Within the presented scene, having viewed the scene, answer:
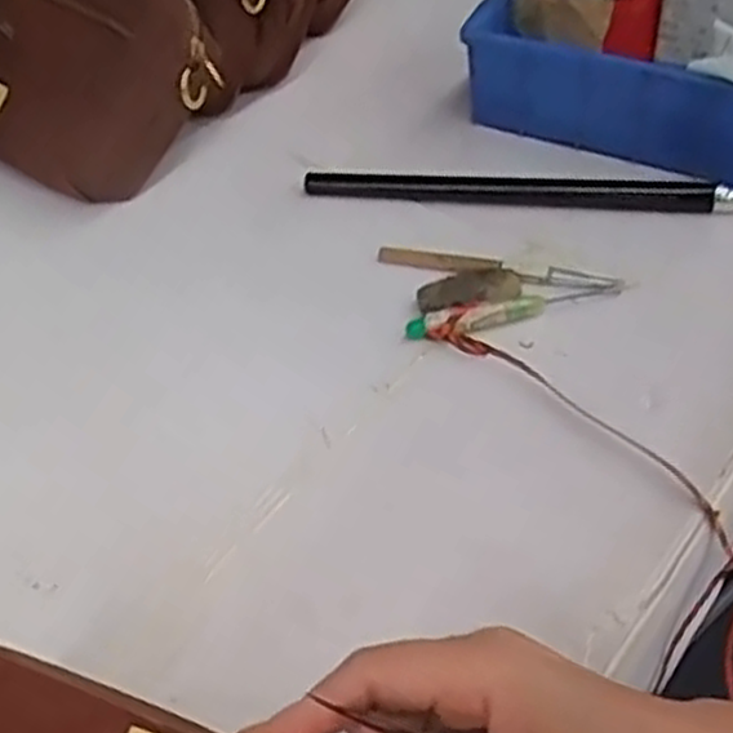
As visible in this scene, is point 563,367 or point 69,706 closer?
point 69,706

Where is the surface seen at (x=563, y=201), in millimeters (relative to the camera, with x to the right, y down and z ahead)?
(111, -92, 574)

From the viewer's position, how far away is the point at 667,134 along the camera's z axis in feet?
1.983

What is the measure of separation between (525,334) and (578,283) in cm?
4.6

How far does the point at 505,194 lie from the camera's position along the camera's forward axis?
0.580 m

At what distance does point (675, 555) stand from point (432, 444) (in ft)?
0.373

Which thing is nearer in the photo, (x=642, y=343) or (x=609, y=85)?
(x=642, y=343)

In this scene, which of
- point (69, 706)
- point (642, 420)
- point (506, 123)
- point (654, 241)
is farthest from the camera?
point (506, 123)

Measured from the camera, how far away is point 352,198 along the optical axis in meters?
0.599

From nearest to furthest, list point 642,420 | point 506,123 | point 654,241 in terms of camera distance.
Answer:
1. point 642,420
2. point 654,241
3. point 506,123

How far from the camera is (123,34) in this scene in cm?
59.9

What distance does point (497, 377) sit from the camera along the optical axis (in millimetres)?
478

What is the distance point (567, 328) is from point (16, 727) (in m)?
0.325

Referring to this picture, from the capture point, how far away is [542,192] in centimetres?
57.5

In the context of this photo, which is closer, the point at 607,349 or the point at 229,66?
the point at 607,349

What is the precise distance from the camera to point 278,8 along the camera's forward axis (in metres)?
0.678

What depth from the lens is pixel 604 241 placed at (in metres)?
0.573

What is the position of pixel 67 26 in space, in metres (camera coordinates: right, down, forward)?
(-0.174, -0.198, 0.608)

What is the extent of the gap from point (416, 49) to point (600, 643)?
475mm

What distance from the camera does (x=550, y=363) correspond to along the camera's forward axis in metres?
0.487

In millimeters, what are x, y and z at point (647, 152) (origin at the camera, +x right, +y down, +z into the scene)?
(172, -131, 627)

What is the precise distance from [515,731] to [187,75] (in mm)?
441

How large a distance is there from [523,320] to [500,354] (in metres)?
0.026
